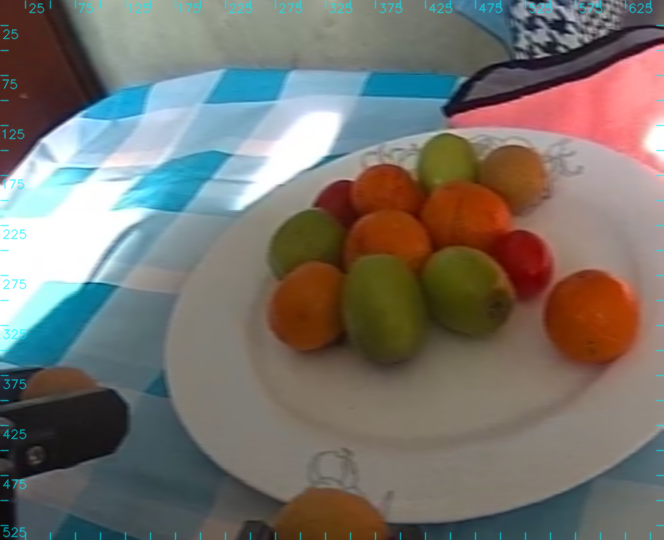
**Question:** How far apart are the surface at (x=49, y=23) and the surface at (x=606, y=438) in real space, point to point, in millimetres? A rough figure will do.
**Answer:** 492 millimeters.

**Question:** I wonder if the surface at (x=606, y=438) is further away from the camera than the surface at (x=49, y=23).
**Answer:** Nope.

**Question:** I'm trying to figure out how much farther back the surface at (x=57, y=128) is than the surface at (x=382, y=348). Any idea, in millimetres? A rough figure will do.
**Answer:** 279 millimeters.

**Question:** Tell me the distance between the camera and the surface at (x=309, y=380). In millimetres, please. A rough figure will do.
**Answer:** 252 millimeters.

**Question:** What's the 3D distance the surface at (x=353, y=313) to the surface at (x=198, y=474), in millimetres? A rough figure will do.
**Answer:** 76 millimeters.

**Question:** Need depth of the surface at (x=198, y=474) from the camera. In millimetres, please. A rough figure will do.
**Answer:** 240 millimeters.

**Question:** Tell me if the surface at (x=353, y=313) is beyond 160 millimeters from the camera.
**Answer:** Yep.

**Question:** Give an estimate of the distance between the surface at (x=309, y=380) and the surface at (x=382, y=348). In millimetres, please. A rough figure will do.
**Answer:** 32 millimeters.

